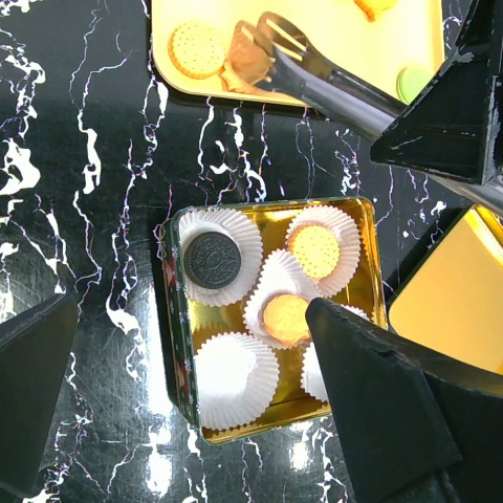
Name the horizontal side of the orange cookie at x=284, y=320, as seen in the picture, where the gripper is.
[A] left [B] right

[A]

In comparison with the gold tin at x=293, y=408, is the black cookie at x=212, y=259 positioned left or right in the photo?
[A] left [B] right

[A]

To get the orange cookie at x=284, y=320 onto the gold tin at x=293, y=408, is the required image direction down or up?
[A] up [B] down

[B]

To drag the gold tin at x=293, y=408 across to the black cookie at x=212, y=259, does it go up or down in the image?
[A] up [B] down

[A]

